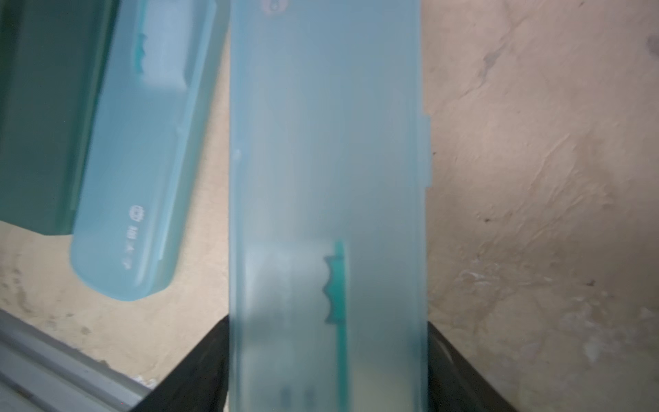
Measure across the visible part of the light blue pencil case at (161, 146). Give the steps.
Actual span ~ 7.6 cm
Endpoints: (92, 132), (199, 155)
Apparent span = sqrt((199 - 92)**2 + (155 - 132)**2) = 109 px
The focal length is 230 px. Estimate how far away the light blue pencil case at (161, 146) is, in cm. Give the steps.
Distance = focal length * actual span / apparent span = 230 * 7.6 / 109 = 16.0 cm
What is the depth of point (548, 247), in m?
0.114
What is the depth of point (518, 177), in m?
0.118
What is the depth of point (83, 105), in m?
0.156
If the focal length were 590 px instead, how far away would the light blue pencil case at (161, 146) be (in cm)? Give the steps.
Distance = focal length * actual span / apparent span = 590 * 7.6 / 109 = 41.1 cm
